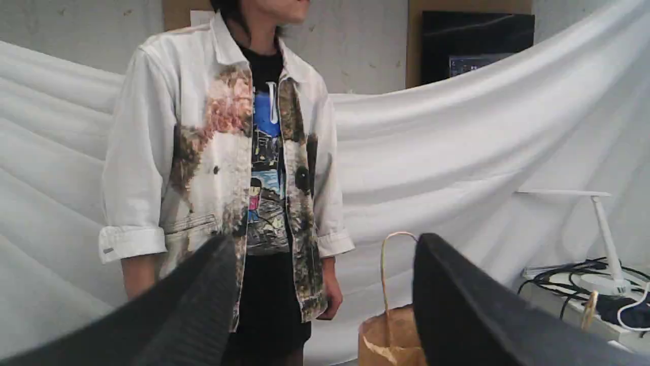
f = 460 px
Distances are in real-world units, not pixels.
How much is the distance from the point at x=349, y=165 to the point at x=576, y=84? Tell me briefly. ~2.6 ft
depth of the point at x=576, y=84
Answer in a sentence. That's 4.7 ft.
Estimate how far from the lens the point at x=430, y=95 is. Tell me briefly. Maybe 4.1 ft.
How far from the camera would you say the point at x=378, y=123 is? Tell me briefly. Around 4.0 ft.
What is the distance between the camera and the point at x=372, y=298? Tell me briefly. Roughly 4.5 ft from the viewpoint.
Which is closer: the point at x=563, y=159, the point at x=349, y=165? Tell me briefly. The point at x=349, y=165, I think.
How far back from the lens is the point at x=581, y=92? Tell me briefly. Around 4.7 ft.
